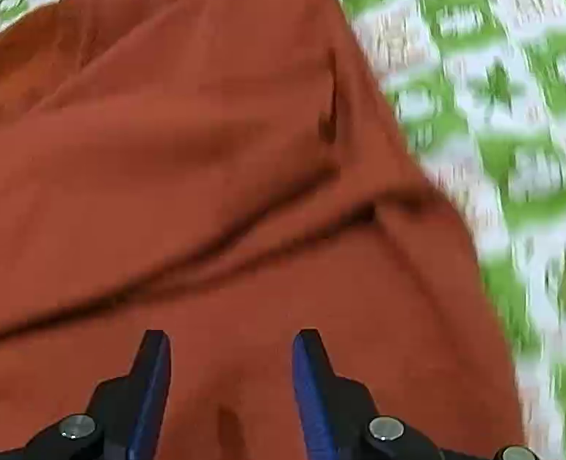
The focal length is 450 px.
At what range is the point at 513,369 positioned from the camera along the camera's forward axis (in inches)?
5.11

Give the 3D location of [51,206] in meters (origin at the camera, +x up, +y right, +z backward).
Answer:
(0.014, -0.132, -0.236)

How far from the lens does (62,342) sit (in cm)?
20.5

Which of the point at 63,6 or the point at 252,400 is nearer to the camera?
the point at 252,400

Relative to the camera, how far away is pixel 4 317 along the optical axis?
217mm

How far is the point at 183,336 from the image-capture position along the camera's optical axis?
0.619ft

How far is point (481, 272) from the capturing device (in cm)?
15.7

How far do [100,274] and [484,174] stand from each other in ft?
0.60

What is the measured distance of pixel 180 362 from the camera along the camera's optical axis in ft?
0.60

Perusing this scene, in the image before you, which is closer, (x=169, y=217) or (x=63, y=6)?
(x=169, y=217)

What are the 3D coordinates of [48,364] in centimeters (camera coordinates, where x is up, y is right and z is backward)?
(-7.0, -11.9, -20.2)

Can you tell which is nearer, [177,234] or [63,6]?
[177,234]

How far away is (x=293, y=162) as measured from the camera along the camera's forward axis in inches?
7.62

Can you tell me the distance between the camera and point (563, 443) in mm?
119

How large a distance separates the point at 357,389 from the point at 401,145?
4.41 inches

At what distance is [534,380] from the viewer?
0.13m

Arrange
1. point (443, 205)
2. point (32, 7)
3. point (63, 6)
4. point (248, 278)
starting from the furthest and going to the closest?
point (32, 7) → point (63, 6) → point (248, 278) → point (443, 205)

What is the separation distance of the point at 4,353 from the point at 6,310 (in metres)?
0.03

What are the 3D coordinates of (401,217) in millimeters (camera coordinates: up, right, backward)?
(4, 45, -167)

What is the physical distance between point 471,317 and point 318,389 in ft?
0.25

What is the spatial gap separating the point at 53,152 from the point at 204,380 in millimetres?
171

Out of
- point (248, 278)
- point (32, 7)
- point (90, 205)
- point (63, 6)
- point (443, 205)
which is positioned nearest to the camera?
point (443, 205)

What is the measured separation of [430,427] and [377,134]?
0.376 feet
